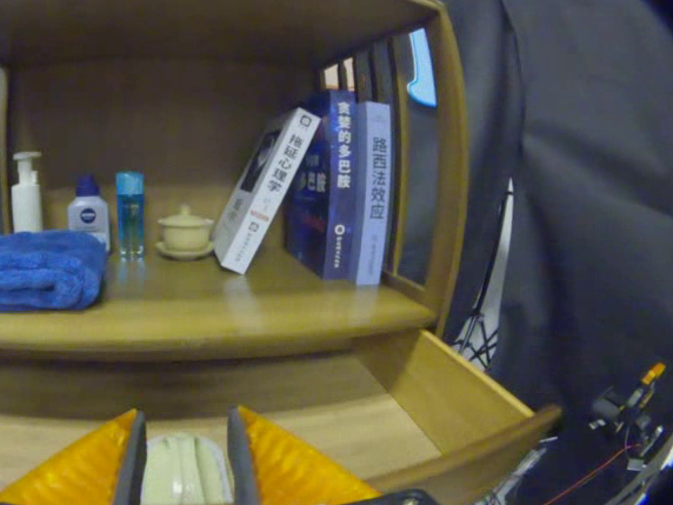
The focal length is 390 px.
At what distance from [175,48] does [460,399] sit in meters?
0.633

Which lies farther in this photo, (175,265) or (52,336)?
(175,265)

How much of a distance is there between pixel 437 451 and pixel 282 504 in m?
0.322

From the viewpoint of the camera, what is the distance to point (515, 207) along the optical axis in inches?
42.45

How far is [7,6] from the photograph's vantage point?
0.207m

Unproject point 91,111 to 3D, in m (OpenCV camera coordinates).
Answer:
(-0.368, -0.273, 0.488)

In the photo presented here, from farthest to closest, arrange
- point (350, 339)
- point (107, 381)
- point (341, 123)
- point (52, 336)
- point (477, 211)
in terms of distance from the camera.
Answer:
point (477, 211) > point (350, 339) > point (341, 123) > point (107, 381) > point (52, 336)

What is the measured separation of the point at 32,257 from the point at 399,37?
0.525 metres

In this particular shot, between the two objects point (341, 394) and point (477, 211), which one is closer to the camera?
point (341, 394)

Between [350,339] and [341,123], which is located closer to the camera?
[341,123]

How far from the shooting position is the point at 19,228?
1.344 feet

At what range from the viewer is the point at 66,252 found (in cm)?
30.8

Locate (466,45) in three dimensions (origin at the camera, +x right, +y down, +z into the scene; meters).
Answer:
(0.418, -0.611, 0.855)

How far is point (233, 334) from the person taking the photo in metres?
0.308

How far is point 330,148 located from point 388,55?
17.3 centimetres

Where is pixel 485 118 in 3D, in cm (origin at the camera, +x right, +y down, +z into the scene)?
(42.3, -38.4, 90.2)

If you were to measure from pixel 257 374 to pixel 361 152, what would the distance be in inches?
12.95

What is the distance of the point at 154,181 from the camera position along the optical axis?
0.564 metres

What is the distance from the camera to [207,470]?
0.823 ft

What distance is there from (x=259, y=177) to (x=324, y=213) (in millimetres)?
101

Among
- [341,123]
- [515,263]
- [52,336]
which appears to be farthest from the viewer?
[515,263]

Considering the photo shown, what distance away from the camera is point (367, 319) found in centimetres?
37.7

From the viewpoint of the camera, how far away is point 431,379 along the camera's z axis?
1.217ft
